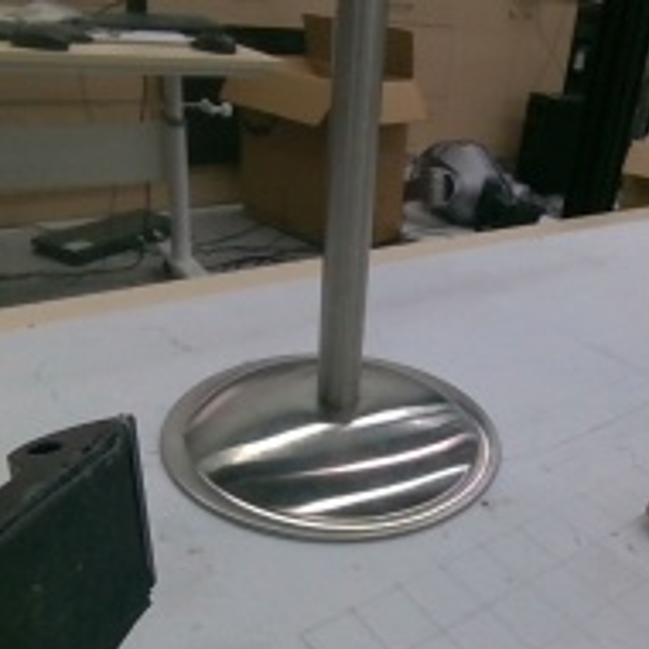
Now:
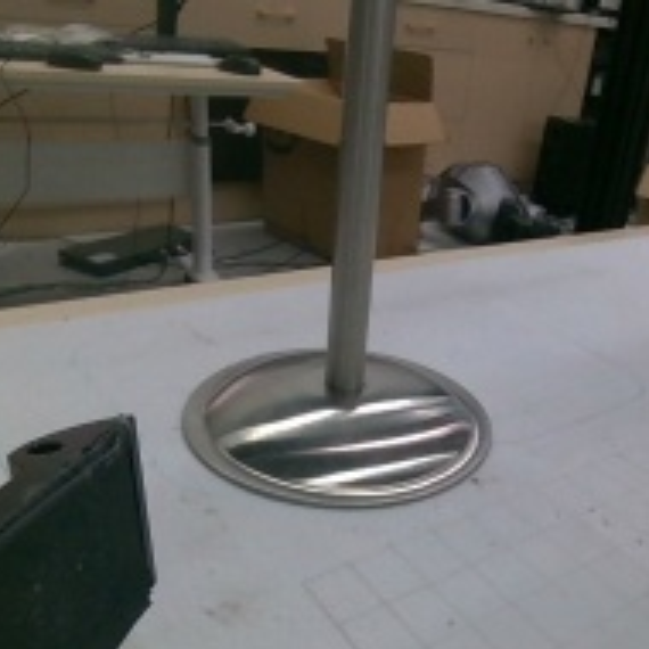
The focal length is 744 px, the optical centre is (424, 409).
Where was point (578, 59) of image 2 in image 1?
[561, 33]
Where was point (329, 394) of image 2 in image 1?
[322, 407]
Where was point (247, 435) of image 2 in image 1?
[232, 457]
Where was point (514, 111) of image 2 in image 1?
[496, 87]
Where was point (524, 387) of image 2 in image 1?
[531, 392]
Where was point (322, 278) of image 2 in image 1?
[311, 272]
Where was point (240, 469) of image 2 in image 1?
[226, 499]
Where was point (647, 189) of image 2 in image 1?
[632, 166]
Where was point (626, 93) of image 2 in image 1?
[614, 68]
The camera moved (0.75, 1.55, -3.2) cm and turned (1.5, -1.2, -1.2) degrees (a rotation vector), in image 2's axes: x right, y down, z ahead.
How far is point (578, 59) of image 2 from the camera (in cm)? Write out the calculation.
Same point in image 1: (561, 33)
Lens distortion: small
Without the rotation = (561, 33) rotated by (-1.5, 1.2, 1.2) degrees = (583, 59)
Disparity in x = 583 - 578 = 5 px, too small to triangulate
Depth by eye: about 336.4 cm
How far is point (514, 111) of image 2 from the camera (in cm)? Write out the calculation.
Same point in image 1: (496, 87)
Lens distortion: small
Without the rotation = (496, 87) rotated by (-1.5, 1.2, 1.2) degrees = (517, 111)
Disparity in x = 517 - 514 = 3 px, too small to triangulate
Depth by eye: about 325.9 cm
